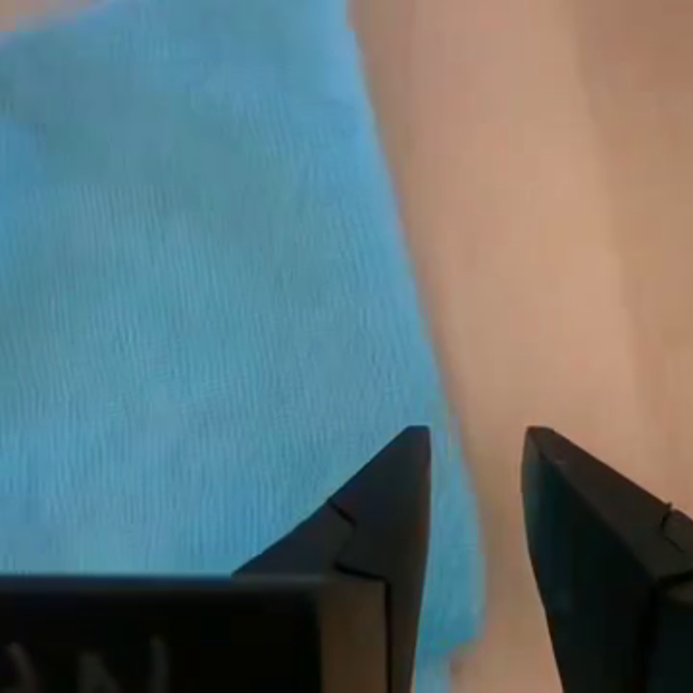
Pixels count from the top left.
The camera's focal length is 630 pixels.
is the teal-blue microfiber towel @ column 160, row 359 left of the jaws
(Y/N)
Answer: Y
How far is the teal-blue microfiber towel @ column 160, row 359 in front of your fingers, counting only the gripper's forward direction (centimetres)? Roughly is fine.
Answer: 6
